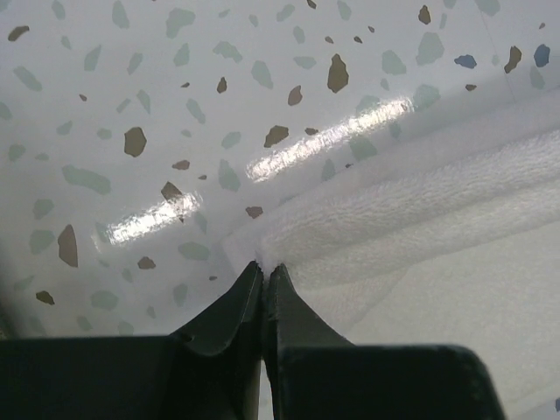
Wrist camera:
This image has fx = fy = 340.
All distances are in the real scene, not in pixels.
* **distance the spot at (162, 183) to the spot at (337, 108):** 12.6 cm.
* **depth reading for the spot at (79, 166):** 21.6 cm.
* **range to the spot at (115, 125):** 21.7 cm.
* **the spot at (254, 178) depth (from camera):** 22.6 cm.
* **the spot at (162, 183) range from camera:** 22.1 cm.
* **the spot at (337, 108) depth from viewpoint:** 22.8 cm.
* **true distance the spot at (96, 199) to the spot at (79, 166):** 2.3 cm.
